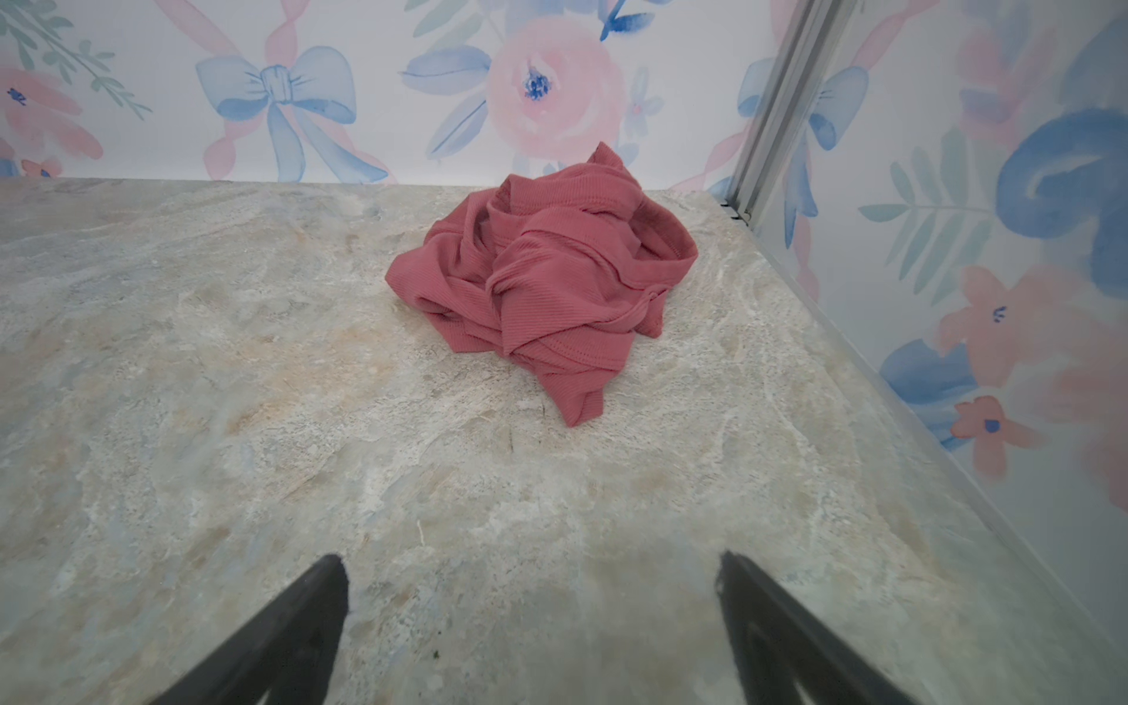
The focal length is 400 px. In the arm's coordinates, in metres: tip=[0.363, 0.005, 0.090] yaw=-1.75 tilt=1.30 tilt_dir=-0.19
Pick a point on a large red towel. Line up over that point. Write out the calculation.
Large red towel: at (538, 277)
Where the gripper would land: (519, 663)
Gap right in the image ≈ 0.004 m
Gap up in the image ≈ 0.142 m
Image right, in the arm's axes = (cos(yaw), sin(yaw)) = (cos(-1.75), sin(-1.75)) = (-0.178, -0.984)
Image up, in the arm's axes = (-sin(yaw), cos(yaw)) = (0.984, -0.178)
Move = gap right * image right + gap up * image up = 0.004 * (-0.178, -0.984) + 0.142 * (0.984, -0.178) = (0.139, -0.029) m
Goal = tip + move = (0.363, 0.005) + (0.139, -0.029) = (0.502, -0.024) m
Distance to move = sqrt(0.139^2 + (-0.029)^2) = 0.142 m
Lined up already (within 0.02 m)? 0.142 >= 0.02, so no
